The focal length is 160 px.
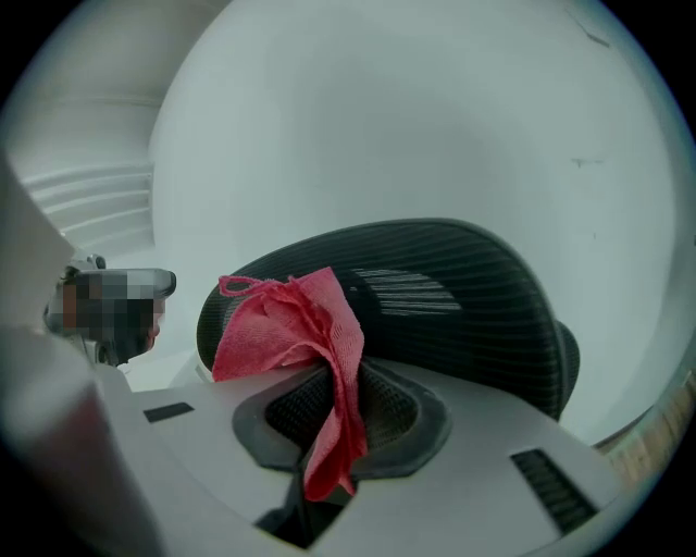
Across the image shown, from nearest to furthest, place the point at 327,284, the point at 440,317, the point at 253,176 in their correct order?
the point at 440,317 < the point at 327,284 < the point at 253,176

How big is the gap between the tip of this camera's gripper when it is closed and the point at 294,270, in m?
0.077

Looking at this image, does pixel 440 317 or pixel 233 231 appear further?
pixel 233 231

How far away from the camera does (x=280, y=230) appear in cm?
27.7

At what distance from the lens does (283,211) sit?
0.264 m

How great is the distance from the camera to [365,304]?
0.342 ft

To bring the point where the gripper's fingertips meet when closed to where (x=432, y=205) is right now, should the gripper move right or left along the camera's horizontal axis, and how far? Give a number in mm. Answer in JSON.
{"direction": "right", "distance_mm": 107}

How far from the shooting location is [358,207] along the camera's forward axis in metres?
0.212

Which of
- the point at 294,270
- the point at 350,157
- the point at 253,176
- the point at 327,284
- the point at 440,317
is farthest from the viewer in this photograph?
the point at 253,176

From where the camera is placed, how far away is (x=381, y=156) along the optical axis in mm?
180

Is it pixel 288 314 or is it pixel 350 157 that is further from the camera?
pixel 350 157

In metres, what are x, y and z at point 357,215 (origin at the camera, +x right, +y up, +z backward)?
(0.013, 0.082, -0.216)

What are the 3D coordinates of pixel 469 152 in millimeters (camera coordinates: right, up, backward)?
(141, 143, -138)

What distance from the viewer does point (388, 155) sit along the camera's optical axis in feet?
0.577

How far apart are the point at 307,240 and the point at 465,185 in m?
0.188

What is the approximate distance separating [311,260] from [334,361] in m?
0.077

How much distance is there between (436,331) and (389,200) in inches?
6.66

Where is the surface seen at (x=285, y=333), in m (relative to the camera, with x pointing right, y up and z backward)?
(-0.041, -0.038, -0.101)

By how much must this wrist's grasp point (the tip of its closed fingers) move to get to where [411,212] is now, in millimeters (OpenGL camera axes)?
(85, 131, -81)

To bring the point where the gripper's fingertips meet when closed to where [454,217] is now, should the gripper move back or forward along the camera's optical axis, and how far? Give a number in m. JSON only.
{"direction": "forward", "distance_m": 0.063}

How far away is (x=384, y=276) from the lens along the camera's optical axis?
9.6cm

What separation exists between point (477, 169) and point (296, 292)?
0.229m

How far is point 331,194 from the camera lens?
0.725 ft

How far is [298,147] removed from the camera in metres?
0.218

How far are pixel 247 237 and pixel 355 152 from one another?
0.277 m

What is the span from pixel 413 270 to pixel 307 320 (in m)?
0.070

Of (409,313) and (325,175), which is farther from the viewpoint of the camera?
(325,175)
